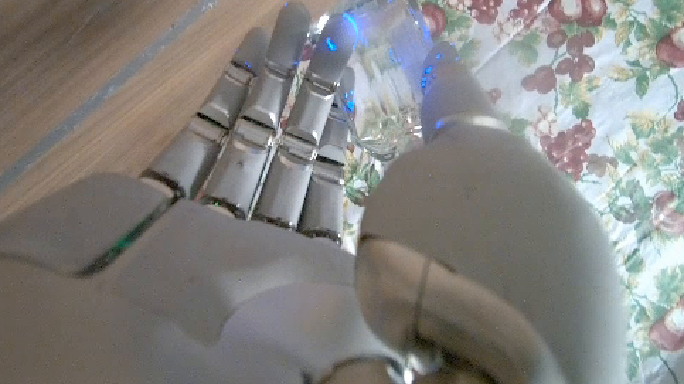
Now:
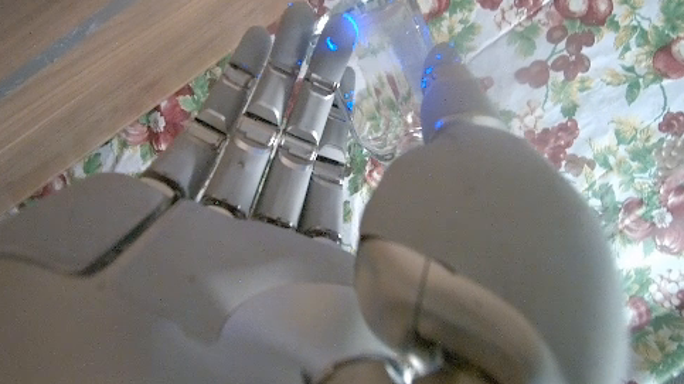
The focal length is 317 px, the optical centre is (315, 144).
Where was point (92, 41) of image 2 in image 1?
[110, 104]
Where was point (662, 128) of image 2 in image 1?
[678, 117]
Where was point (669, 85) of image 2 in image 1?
[676, 74]
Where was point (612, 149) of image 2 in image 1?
[632, 144]
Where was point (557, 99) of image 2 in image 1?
[567, 102]
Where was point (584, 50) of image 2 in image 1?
[585, 51]
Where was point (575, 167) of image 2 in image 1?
[598, 168]
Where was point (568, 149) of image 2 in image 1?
[587, 150]
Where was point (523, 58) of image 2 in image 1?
[527, 66]
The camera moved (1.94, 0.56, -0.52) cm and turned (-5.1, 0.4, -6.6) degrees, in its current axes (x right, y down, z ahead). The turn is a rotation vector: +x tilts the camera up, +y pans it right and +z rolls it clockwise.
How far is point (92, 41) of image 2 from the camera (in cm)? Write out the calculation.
Same point in image 1: (110, 104)
Lens distortion: small, but non-square pixels can throw off triangulation
Estimated depth ≈ 27.5 cm
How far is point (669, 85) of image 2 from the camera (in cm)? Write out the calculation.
Same point in image 1: (676, 74)
Lens distortion: small
Corrected for the turn = (676, 74) rotated by (5.1, -0.4, 6.6) degrees = (685, 87)
Shift in x = 685 − 669 = 16 px
Pixels from centre = 685 − 315 = 370 px
Depth = (focal length × move right − pixels from centre × move ahead) / shift = (317 × 1.94 − 370 × (-0.52)) / 16 = (614.98 − (-192.4)) / 16 = 807.38 / 16 = 50.5 cm
